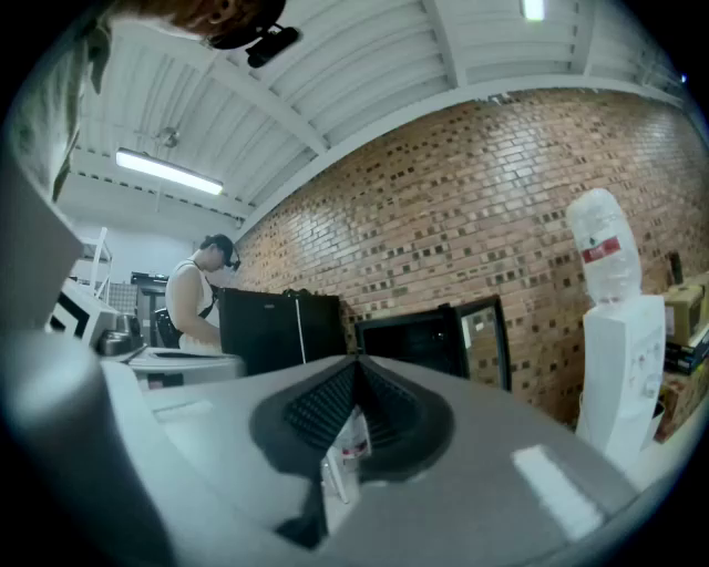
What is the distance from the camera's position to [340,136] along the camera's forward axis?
1483 mm

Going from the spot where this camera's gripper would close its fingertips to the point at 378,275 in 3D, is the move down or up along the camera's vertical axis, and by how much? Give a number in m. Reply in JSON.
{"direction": "up", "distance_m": 0.076}

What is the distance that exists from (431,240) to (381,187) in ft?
1.814

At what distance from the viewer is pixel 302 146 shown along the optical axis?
1650 mm

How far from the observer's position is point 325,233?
53.59 inches

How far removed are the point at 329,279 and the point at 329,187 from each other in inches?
33.42

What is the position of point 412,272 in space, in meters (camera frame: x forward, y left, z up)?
(0.958, -0.334, 0.034)

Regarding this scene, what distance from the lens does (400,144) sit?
107.6 centimetres

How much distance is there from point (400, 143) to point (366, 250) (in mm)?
915

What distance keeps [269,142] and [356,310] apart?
6.844 ft

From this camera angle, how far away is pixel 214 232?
7.476ft

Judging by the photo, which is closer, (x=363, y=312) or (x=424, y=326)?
(x=424, y=326)

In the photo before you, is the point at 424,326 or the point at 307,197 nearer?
the point at 424,326

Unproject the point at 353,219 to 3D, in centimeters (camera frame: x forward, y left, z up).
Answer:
(122.2, 1.7, 44.6)

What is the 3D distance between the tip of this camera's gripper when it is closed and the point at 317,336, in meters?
0.894

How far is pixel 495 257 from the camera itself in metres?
0.725

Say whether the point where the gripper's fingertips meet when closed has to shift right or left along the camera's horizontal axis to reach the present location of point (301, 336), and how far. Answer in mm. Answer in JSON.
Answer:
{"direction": "left", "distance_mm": 280}

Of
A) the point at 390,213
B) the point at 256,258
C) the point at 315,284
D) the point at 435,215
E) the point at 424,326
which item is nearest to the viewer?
the point at 424,326

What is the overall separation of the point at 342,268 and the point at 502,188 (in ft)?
3.807

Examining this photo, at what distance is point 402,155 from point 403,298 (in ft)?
3.425

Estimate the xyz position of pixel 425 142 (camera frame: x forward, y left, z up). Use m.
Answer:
(0.970, -0.510, 1.000)

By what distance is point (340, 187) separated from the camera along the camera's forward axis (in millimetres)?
1335

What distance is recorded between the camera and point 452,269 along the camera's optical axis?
2.760 ft

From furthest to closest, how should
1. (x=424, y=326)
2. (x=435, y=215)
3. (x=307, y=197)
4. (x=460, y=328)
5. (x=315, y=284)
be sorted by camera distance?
(x=307, y=197) → (x=315, y=284) → (x=435, y=215) → (x=424, y=326) → (x=460, y=328)

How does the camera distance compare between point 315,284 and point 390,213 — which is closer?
point 390,213

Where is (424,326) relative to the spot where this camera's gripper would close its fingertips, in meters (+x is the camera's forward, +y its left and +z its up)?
(0.474, -0.261, -0.123)

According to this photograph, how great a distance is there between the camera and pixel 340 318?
115.2 centimetres
